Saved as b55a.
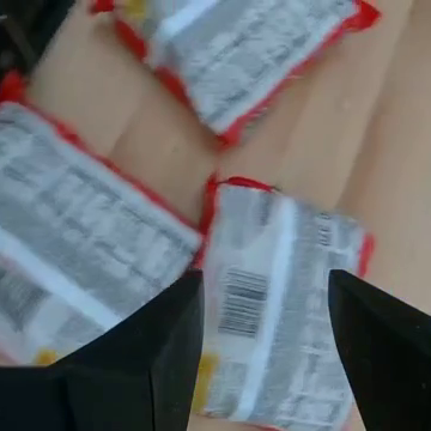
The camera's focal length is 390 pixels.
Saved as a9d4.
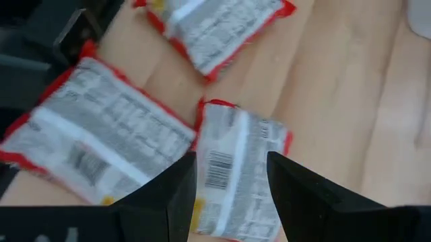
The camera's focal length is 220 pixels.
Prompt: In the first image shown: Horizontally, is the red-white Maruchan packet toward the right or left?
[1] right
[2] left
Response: 2

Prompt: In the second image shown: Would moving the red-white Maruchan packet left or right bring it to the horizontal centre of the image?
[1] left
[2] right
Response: 2

